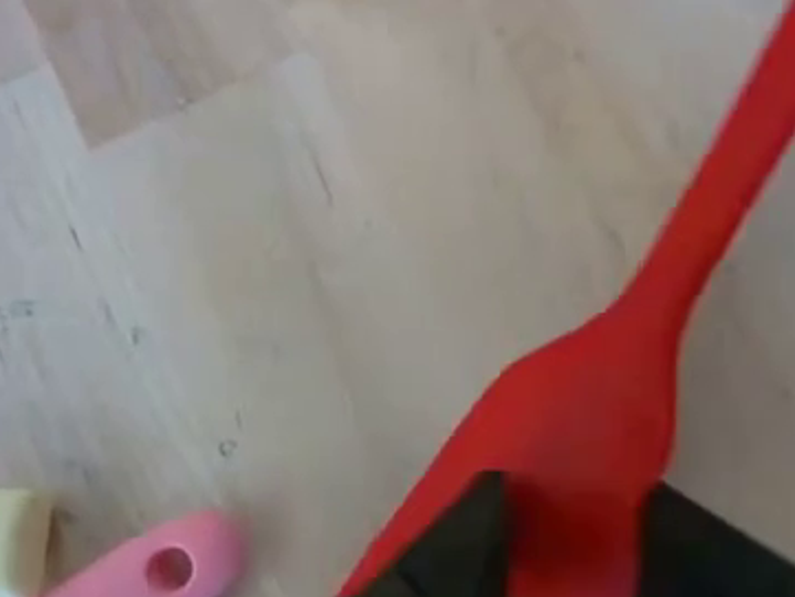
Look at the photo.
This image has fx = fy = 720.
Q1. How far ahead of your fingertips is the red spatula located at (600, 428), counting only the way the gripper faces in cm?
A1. 0.7cm

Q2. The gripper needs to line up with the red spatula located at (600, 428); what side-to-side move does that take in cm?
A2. 0.5cm right

